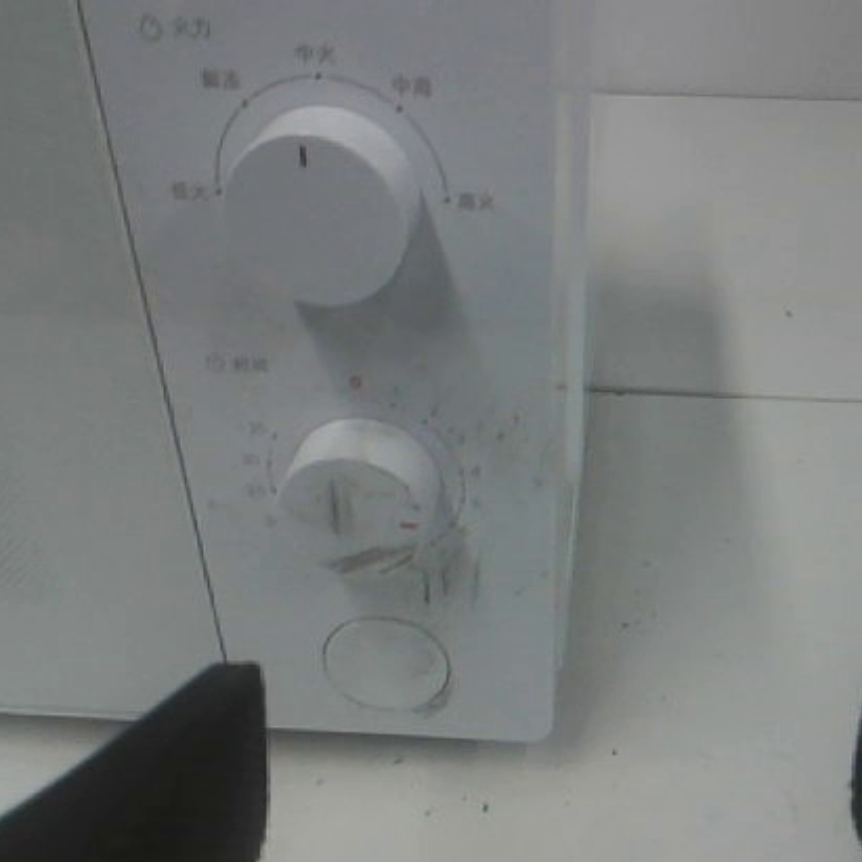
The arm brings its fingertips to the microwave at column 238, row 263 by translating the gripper 69 millimeters left, 31 millimeters up and 132 millimeters forward.
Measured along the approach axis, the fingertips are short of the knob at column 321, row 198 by 110 millimeters.
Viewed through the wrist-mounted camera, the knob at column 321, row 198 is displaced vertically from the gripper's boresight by 47 millimeters up.
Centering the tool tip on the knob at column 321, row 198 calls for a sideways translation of 45 millimeters left.
